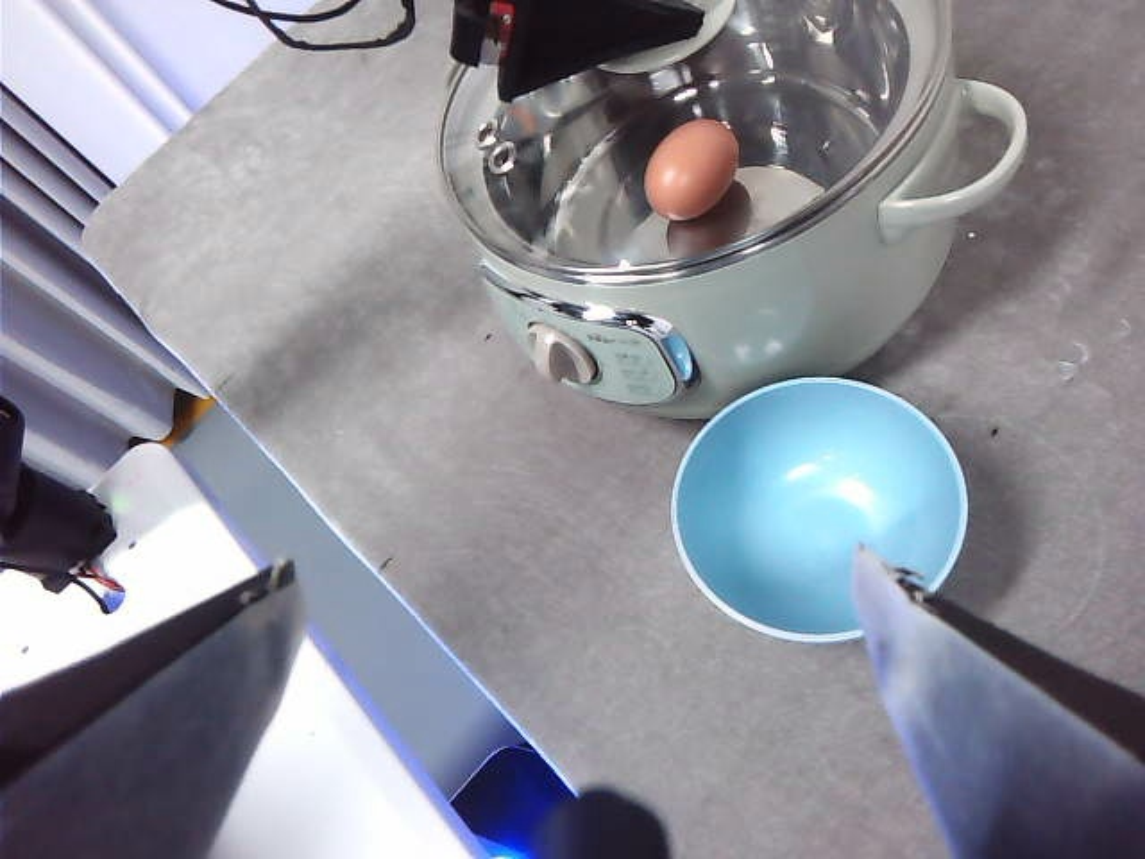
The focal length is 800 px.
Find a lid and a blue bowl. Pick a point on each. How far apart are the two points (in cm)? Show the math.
Lid: at (820, 85), depth ~ 43.2 cm
Blue bowl: at (813, 469), depth ~ 39.4 cm
Gap across the image ~ 20.4 cm
Depth gap = 43.2 - 39.4 = 3.8 cm
Straight-line distance = sqrt(gap across the image**2 + depth gap**2) = sqrt(20.4**2 + 3.8**2) = 20.8 cm
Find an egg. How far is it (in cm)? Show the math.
Pixel: (689, 174)
Edge pixels: (667, 217), (715, 120)
Size in pixels = sqrt((715 - 667)**2 + (217 - 120)**2) = 108 px
True size ~ 5.4 cm
Depth = focal length * true size / size in pixels = 800 * 5.4 / 108 = 40.0 cm
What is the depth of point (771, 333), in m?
0.36
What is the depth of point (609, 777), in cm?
37.0
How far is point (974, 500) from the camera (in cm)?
37.6
